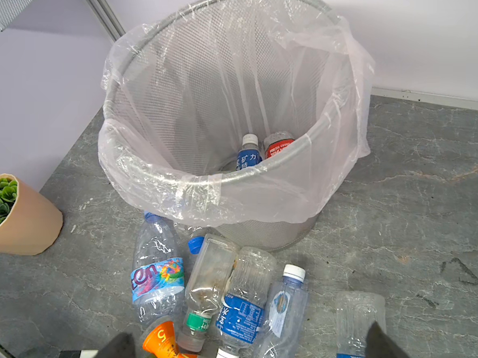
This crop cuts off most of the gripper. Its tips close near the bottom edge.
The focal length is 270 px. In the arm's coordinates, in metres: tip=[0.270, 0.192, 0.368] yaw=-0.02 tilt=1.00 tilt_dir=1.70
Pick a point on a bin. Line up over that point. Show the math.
Bin: pixel (223, 177)
Going straight down, the gripper lands at: (301, 354)
Error right in the image ~ -0.036 m
Error up in the image ~ 0.117 m
Image right, in the arm's axes = (cos(yaw), sin(yaw)) = (cos(-0.02), sin(-0.02)) = (1.000, -0.020)
Image up, in the arm's axes = (-sin(yaw), cos(yaw)) = (0.020, 1.000)
Move = error right * image right + error up * image up = -0.036 * (1.000, -0.020) + 0.117 * (0.020, 1.000) = (-0.034, 0.118) m
Target = tip + move = (0.270, 0.192) + (-0.034, 0.118) = (0.236, 0.310) m
Distance to move = sqrt((-0.034)**2 + 0.118**2) = 0.123 m
Lined up already (within 0.02 m)? 0.123 >= 0.02, so no
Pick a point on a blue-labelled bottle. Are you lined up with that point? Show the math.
Blue-labelled bottle: pixel (247, 154)
Going straight down, the gripper lands at: (301, 354)
Error right in the image ~ -0.063 m
Error up in the image ~ 0.300 m
Image right, in the arm's axes = (cos(yaw), sin(yaw)) = (cos(-0.02), sin(-0.02)) = (1.000, -0.020)
Image up, in the arm's axes = (-sin(yaw), cos(yaw)) = (0.020, 1.000)
Move = error right * image right + error up * image up = -0.063 * (1.000, -0.020) + 0.300 * (0.020, 1.000) = (-0.057, 0.301) m
Target = tip + move = (0.270, 0.192) + (-0.057, 0.301) = (0.213, 0.493) m
Distance to move = sqrt((-0.057)**2 + 0.301**2) = 0.306 m
Lined up (within 0.02 m)? 0.306 >= 0.02, so no
